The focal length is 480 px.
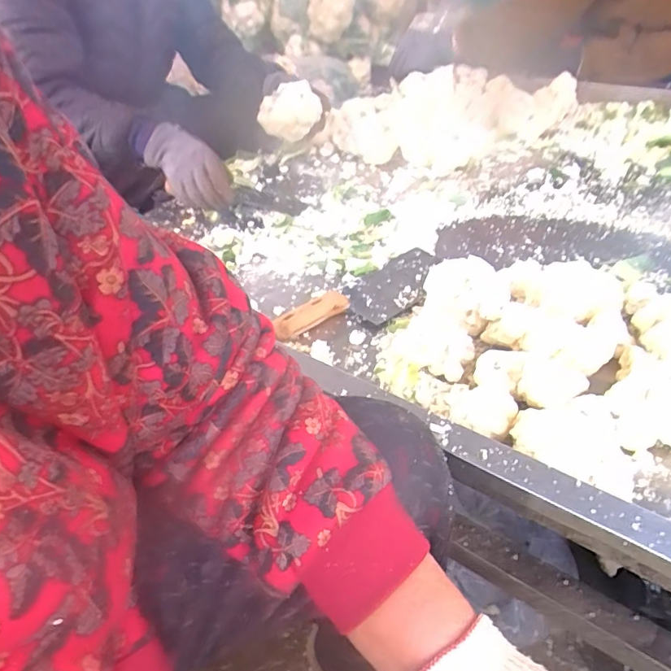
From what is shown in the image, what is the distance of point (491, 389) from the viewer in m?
0.487

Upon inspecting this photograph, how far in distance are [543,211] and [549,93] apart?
333 millimetres

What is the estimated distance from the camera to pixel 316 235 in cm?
78.3

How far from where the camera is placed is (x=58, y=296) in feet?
0.530

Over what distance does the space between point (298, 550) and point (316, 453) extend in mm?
53

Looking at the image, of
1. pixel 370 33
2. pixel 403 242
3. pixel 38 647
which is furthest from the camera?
pixel 370 33

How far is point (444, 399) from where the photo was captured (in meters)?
0.512

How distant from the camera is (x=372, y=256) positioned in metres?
0.729

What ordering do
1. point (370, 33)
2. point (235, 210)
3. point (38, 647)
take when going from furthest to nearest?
point (370, 33) > point (235, 210) > point (38, 647)

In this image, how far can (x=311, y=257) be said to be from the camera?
74.8cm

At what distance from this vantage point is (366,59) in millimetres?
1758

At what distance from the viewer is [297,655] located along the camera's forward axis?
68.2 centimetres

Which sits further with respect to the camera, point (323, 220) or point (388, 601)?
point (323, 220)

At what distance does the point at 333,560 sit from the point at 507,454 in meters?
0.199

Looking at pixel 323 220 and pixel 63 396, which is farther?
pixel 323 220

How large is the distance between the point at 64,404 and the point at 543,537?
69.8 centimetres

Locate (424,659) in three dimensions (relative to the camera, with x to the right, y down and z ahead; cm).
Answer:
(4.4, 15.9, 23.2)

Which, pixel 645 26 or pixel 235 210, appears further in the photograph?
pixel 645 26

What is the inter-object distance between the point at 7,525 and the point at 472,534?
0.512m

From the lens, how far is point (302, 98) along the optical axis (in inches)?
36.64

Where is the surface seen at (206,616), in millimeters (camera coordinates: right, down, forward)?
(-96, 209, 352)

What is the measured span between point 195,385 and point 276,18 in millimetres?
1886

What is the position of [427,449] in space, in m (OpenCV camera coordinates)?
(0.068, 0.085, 0.357)
